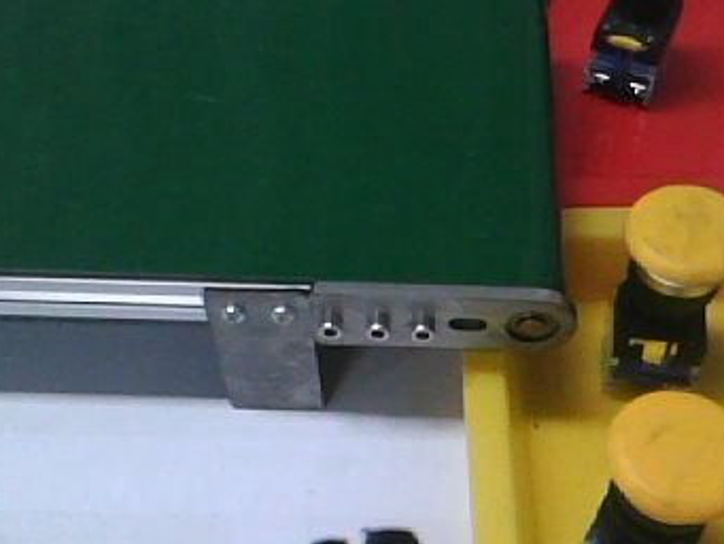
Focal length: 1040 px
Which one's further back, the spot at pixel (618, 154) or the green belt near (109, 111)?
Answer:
the spot at pixel (618, 154)
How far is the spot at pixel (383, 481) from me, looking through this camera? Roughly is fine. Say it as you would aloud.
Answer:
thirty-five centimetres
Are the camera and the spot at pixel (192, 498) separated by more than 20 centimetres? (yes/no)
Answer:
yes
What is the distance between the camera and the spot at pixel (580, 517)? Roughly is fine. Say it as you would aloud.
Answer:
thirty-four centimetres
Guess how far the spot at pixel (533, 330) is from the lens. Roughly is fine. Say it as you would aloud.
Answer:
thirty-two centimetres
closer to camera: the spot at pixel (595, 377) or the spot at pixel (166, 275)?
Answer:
the spot at pixel (166, 275)
